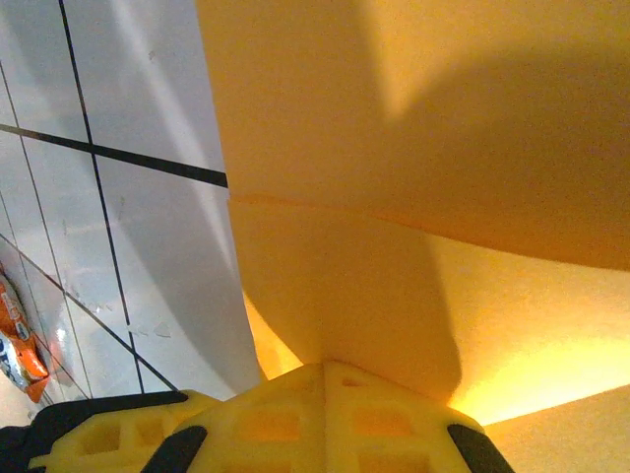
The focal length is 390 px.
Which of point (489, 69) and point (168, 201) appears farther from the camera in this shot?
point (168, 201)

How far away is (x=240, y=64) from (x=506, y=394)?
8.1cm

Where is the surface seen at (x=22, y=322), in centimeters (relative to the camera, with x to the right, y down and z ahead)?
(-27.3, 7.6, 35.8)

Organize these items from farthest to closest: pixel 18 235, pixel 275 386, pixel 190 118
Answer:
pixel 18 235
pixel 190 118
pixel 275 386

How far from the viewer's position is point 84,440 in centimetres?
10.0

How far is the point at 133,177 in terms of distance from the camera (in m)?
0.138

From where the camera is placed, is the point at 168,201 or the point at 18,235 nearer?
the point at 168,201

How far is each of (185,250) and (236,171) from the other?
0.151 ft

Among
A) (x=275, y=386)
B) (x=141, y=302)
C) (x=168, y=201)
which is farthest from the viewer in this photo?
(x=141, y=302)

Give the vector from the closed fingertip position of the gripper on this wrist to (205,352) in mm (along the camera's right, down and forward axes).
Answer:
(-41, 6, 47)

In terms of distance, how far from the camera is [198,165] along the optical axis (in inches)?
4.28

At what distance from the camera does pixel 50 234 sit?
0.234 metres

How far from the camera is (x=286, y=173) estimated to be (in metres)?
0.083

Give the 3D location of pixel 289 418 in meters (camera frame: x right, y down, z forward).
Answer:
(-0.004, 0.032, 0.070)

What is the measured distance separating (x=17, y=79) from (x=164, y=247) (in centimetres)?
13.8

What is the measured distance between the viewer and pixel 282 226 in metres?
0.088

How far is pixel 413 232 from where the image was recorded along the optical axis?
0.067 metres

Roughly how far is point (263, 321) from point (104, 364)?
185mm

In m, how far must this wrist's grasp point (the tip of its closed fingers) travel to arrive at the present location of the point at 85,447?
0.064

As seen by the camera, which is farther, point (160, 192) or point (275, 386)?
point (160, 192)

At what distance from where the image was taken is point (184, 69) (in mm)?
100

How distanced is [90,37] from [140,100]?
0.034 m

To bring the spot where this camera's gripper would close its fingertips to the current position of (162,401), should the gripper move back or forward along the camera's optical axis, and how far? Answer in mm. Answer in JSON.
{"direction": "forward", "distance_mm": 23}

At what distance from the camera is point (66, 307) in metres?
0.261

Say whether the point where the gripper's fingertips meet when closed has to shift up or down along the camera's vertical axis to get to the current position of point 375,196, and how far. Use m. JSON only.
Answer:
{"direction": "up", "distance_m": 0.042}

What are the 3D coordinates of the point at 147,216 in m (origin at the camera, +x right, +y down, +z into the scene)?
(-0.060, -0.009, 0.139)
